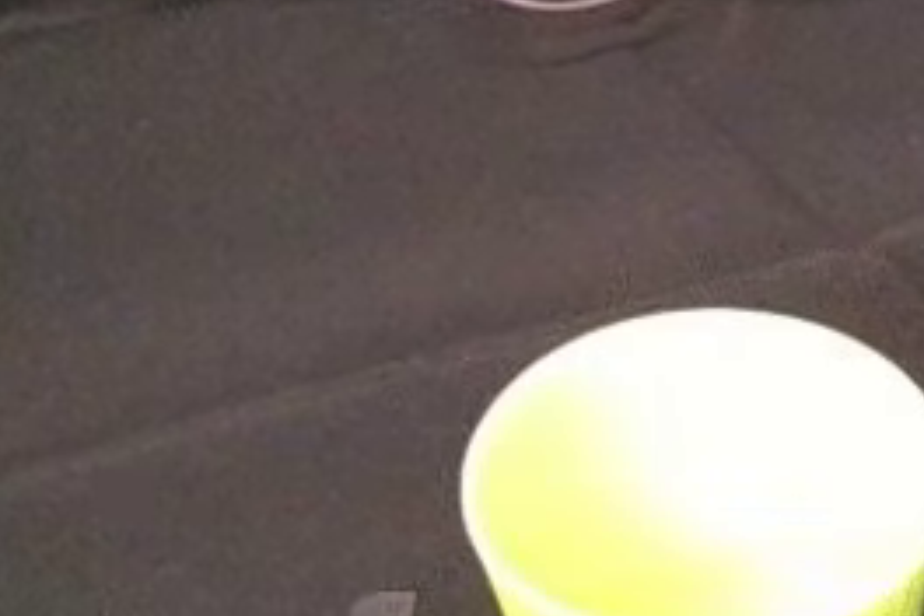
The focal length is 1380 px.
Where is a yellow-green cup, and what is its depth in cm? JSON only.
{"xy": [708, 495], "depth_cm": 21.1}
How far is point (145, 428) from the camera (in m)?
0.324
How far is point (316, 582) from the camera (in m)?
0.279
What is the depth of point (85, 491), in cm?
30.7
